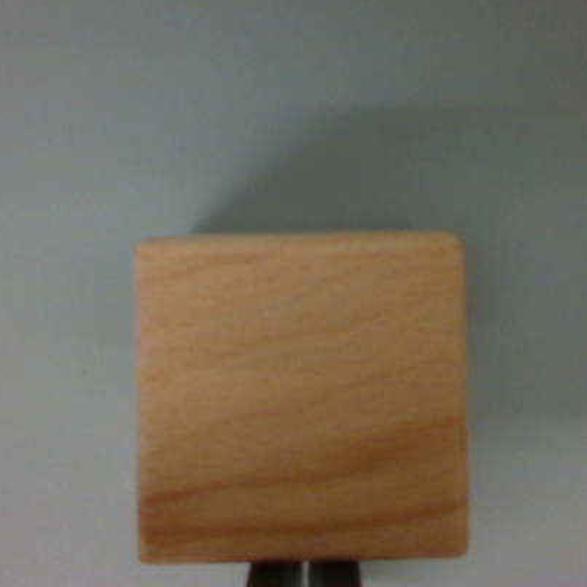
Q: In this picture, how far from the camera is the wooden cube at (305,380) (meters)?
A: 0.116 meters
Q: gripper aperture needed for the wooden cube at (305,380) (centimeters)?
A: 4.3 centimeters
